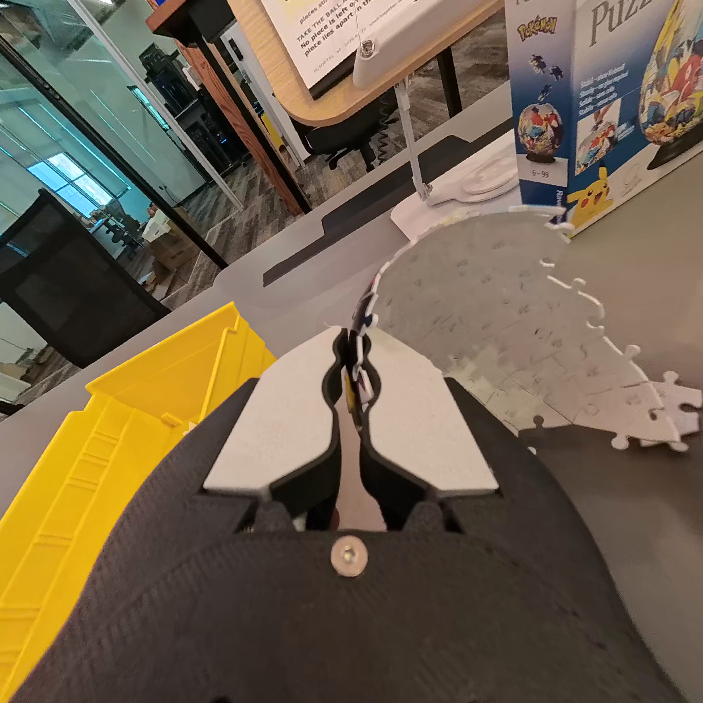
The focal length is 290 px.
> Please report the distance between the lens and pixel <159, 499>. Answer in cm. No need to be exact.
The depth is 6 cm.
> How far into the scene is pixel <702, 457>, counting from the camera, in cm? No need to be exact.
It's 14 cm away.
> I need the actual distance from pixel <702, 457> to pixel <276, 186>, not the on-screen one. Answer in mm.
roughly 2820 mm
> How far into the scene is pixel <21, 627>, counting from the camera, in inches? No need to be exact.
9 in or so.
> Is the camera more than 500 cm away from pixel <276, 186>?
no
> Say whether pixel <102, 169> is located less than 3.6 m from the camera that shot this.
no
